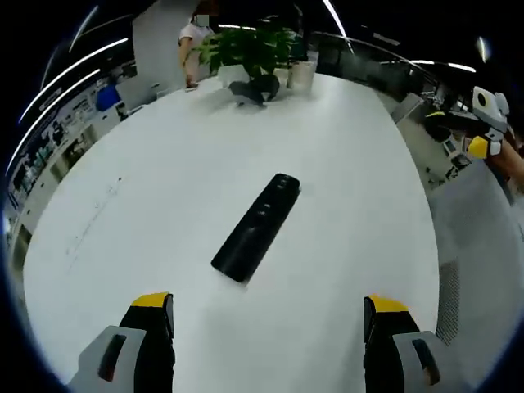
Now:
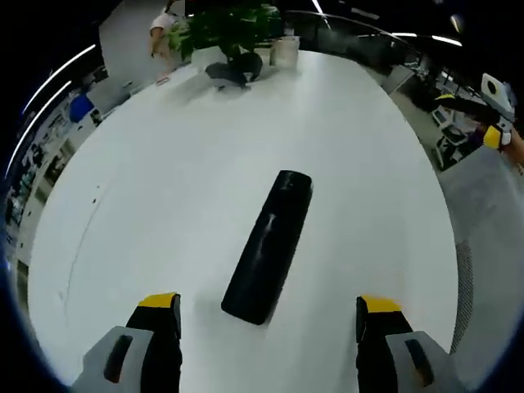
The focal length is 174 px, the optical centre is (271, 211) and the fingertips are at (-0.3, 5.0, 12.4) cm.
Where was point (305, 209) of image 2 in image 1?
[291, 204]
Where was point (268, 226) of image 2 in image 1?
[261, 211]
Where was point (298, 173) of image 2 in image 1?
[290, 176]
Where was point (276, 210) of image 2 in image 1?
[269, 201]
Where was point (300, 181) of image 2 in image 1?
[291, 183]
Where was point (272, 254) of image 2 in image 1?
[260, 232]
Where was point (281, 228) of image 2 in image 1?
[269, 214]
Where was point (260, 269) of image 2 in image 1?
[248, 240]
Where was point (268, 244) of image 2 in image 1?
[257, 224]
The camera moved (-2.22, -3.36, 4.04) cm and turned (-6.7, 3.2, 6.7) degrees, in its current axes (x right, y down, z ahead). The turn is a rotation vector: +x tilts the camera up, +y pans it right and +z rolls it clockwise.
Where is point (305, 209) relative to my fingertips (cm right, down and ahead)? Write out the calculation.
In image 1: (291, 204)
Lens distortion: small
Without the rotation = (291, 204) rotated by (6.7, -3.2, -6.7) degrees = (279, 182)
Shift in y = 182 − 209 = -27 px
Pixels from centre = 182 − 211 = -29 px
Depth = (focal length × move down − pixels from centre × move ahead) ÷ shift = (174 × (-3.36) − (-29) × 4.04) ÷ (-27) = (-584.64 − (-117.16)) ÷ (-27) = -467.48 ÷ (-27) = 17.3 cm
Right of the camera = (x − centre x) × depth ÷ focal length = (305 − 271) × 17.3 ÷ 174 = 3.4 cm
Down from the camera = (y − centre y) × depth ÷ focal length = (209 − 211) × 17.3 ÷ 174 = -0.2 cm
Offset = (right, down, depth) − fingertips = (3.4, -0.2, 17.3) − (-0.3, 5.0, 12.4) = (3.7, -5.2, 4.9) cm
Would the fingertips close on that exact spot? no
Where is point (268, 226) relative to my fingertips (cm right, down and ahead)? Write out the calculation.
In image 1: (261, 211)
Lens distortion: small
Without the rotation = (261, 211) rotated by (6.7, -3.2, -6.7) degrees = (250, 192)
Shift in y = 192 − 226 = -34 px
Pixels from centre = 192 − 211 = -19 px
Depth = (focal length × move down − pixels from centre × move ahead) ÷ shift = (174 × (-3.36) − (-19) × 4.04) ÷ (-34) = (-584.64 − (-76.76)) ÷ (-34) = -507.88 ÷ (-34) = 14.9 cm
Right of the camera = (x − centre x) × depth ÷ focal length = (268 − 271) × 14.9 ÷ 174 = -0.3 cm
Down from the camera = (y − centre y) × depth ÷ focal length = (226 − 211) × 14.9 ÷ 174 = 1.3 cm
Offset = (right, down, depth) − fingertips = (-0.3, 1.3, 14.9) − (-0.3, 5.0, 12.4) = (0.0, -3.7, 2.5) cm
Would the fingertips close on that exact spot? no
